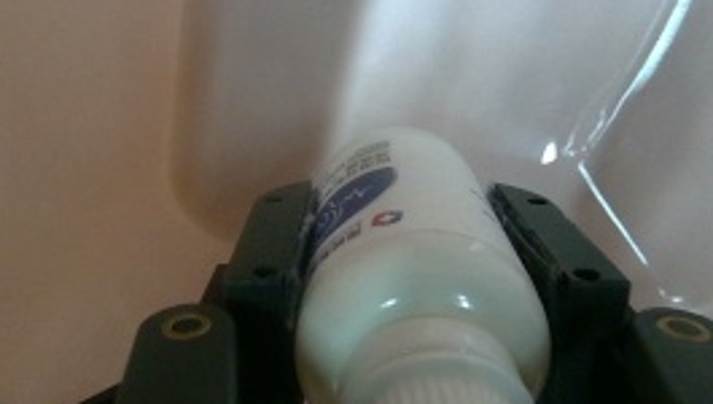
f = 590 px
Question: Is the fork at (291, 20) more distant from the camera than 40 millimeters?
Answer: No fork visible

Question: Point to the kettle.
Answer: Kettle not found

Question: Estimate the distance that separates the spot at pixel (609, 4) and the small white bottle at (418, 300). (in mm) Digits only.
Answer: 80

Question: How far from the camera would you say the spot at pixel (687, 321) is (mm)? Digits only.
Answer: 72

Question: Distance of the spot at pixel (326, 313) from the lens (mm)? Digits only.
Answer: 72

